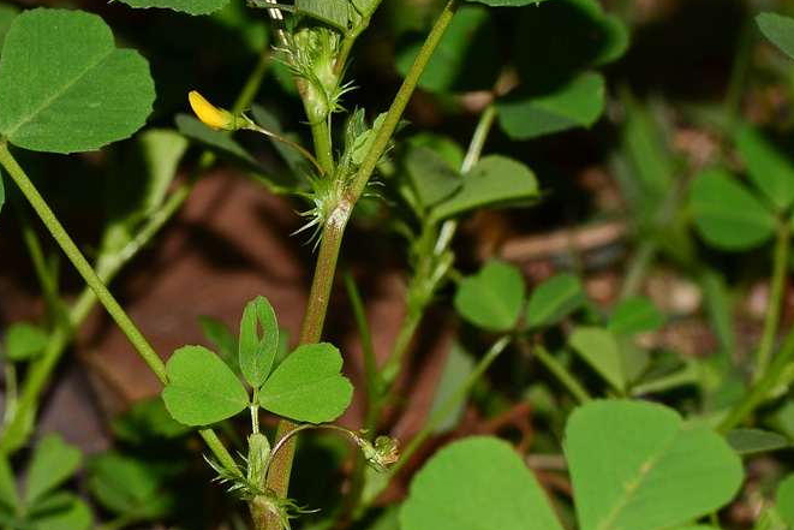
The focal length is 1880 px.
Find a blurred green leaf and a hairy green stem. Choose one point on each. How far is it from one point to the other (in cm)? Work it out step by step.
Blurred green leaf: pixel (482, 519), depth: about 15.3 cm
Hairy green stem: pixel (400, 102), depth: about 15.4 cm
Offset in the image plane: about 3.4 cm
Depth offset = 15.4 - 15.3 = 0.1 cm
Distance = sqrt(offset in the image plane^2 + depth offset^2) = sqrt(3.4^2 + 0.1^2) = 3.4 cm
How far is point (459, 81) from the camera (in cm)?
20.0
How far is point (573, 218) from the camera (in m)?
0.239
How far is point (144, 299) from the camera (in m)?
0.219
